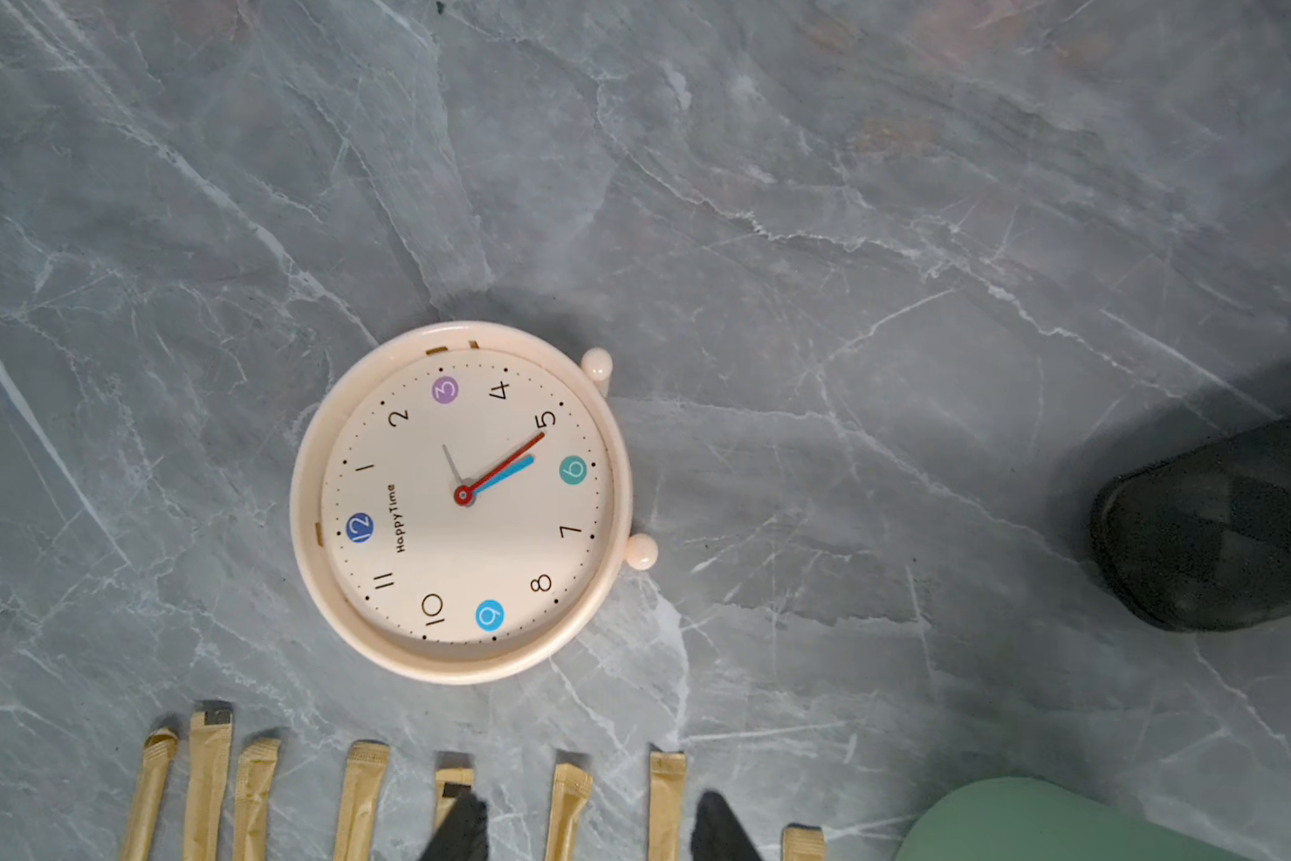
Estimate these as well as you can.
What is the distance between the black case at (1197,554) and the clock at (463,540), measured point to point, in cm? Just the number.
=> 25.9
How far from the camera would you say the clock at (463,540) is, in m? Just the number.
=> 0.215
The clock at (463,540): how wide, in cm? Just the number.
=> 12.1
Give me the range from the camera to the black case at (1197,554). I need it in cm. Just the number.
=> 20.4
